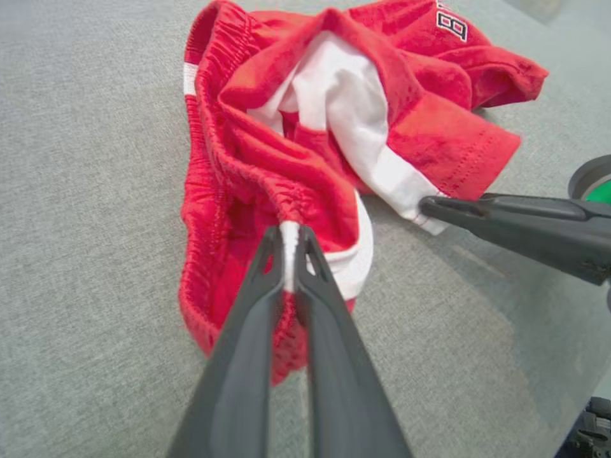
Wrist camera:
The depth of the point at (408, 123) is 162 mm.
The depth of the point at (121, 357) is 116 mm.
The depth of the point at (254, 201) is 127 mm.
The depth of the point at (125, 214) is 141 mm.
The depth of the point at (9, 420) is 97 mm.
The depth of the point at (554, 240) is 138 mm.
